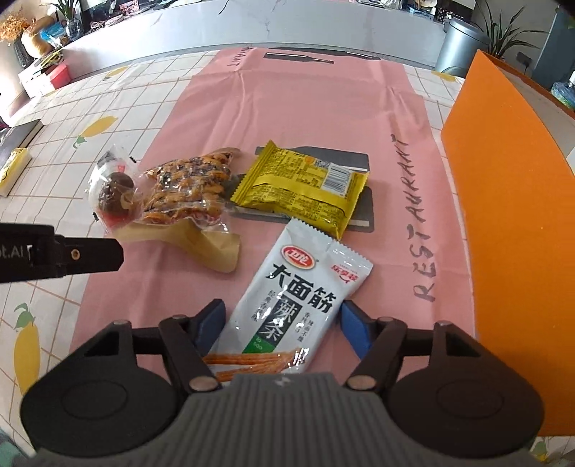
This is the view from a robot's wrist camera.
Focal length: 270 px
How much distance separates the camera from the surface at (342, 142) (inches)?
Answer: 9.2 inches
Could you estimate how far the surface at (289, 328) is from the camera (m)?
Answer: 0.133 meters
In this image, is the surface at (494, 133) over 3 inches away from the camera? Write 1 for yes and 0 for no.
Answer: 1
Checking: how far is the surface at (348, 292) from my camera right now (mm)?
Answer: 142 millimeters
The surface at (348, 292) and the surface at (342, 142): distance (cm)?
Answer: 15.3 centimeters
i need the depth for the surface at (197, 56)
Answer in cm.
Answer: 33.6 centimeters
